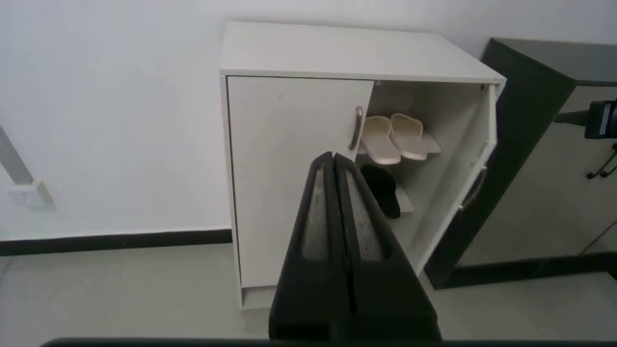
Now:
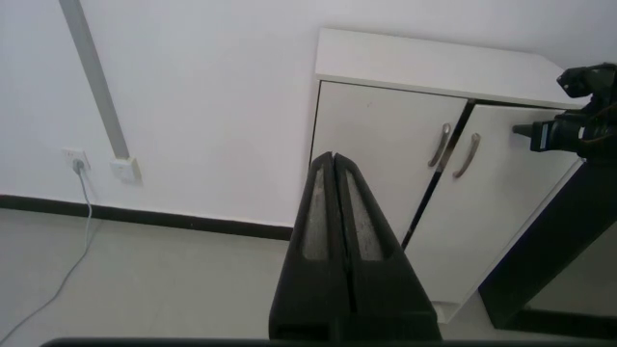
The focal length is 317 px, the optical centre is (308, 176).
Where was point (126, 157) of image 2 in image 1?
[30, 181]
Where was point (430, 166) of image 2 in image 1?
[350, 149]
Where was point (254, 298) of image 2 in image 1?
[203, 307]
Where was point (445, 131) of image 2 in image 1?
[359, 114]
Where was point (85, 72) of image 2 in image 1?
out of view
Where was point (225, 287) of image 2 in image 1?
[169, 303]
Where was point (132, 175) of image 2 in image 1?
[41, 201]
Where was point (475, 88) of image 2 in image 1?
[382, 70]
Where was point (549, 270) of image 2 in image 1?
[470, 229]
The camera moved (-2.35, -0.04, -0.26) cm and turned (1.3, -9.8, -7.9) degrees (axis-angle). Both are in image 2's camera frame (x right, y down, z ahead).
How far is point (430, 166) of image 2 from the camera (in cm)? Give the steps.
Match in image 1: (350, 149)
Lens distortion: small
Without the rotation = (350, 149) rotated by (-1.3, 9.8, 7.9) degrees = (410, 165)
Parallax in x = 410 - 430 = -20 px
Pixels from centre = 410 - 308 = 102 px
Depth = (focal length * move right - pixels from centre * move ahead) / parallax = (317 * (-2.35) - 102 * (-0.26)) / (-20) = (-744.95 - (-26.52)) / (-20) = -718.43 / (-20) = 35.9 cm
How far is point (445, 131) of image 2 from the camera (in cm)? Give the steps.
Match in image 1: (359, 114)
Lens distortion: small
Without the rotation = (359, 114) rotated by (-1.3, 9.8, 7.9) degrees = (424, 131)
Parallax in x = 424 - 445 = -21 px
Pixels from centre = 424 - 308 = 116 px
Depth = (focal length * move right - pixels from centre * move ahead) / parallax = (317 * (-2.35) - 116 * (-0.26)) / (-21) = (-744.95 - (-30.16)) / (-21) = -714.79 / (-21) = 34.0 cm
